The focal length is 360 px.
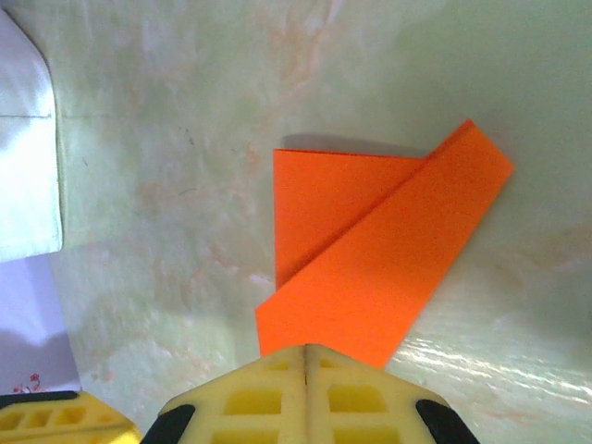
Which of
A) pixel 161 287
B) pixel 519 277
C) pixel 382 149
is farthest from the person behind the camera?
pixel 161 287

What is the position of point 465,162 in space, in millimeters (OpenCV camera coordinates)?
(44, -16, 95)

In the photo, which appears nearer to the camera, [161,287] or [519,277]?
[519,277]

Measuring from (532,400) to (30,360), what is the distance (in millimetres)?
741

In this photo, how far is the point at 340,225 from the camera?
0.421 feet

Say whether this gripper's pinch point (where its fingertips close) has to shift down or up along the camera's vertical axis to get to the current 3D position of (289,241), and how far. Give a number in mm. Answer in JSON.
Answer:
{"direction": "up", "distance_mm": 29}

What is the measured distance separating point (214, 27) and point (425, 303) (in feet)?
0.475

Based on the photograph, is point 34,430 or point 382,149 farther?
point 34,430

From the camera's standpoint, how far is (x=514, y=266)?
0.307ft

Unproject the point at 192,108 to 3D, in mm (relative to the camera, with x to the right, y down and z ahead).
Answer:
(-54, -59, 185)

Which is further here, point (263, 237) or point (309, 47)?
point (263, 237)

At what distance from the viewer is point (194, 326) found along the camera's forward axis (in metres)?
0.234

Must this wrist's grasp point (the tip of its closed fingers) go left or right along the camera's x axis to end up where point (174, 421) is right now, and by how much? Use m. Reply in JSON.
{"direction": "left", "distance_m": 0.022}

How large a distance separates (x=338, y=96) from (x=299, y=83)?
19 mm

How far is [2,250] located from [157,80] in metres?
0.342

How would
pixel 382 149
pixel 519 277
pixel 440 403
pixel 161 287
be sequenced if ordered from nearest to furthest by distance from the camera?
pixel 440 403, pixel 519 277, pixel 382 149, pixel 161 287

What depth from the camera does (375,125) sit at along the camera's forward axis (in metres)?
0.114

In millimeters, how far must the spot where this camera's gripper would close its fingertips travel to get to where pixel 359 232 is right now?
46

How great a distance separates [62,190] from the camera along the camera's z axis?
0.404 m

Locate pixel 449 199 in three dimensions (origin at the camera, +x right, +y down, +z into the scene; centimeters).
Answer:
(4.2, -0.6, 10.0)

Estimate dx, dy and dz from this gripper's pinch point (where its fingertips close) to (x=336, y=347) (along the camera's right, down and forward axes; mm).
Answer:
(13, 12, 47)

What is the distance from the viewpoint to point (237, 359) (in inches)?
8.07

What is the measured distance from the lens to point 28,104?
1.111 feet

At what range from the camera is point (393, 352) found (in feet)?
0.412

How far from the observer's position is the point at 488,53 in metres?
0.088

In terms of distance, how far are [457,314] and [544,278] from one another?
0.027 metres

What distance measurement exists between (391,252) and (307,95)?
63mm
